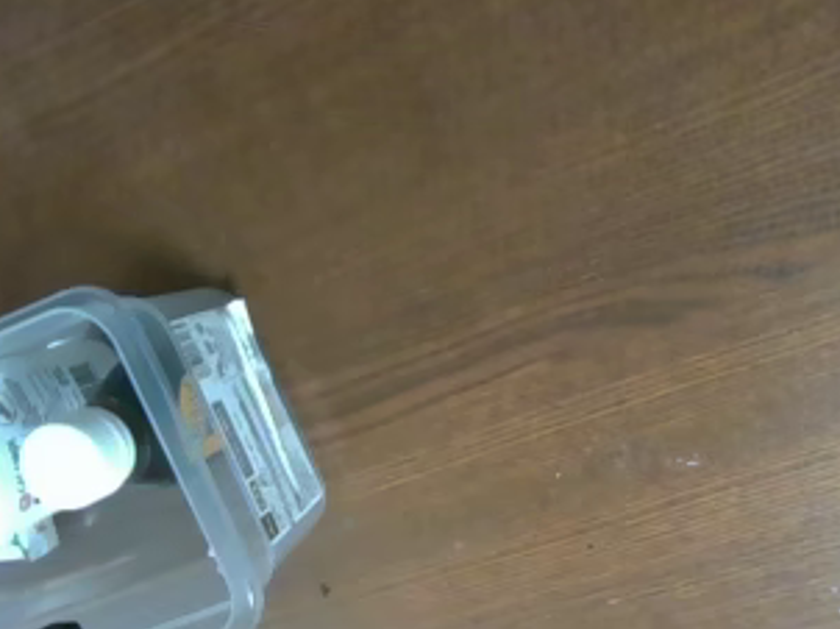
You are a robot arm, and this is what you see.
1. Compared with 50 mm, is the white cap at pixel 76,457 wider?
nope
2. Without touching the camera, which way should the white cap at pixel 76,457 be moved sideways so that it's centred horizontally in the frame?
right
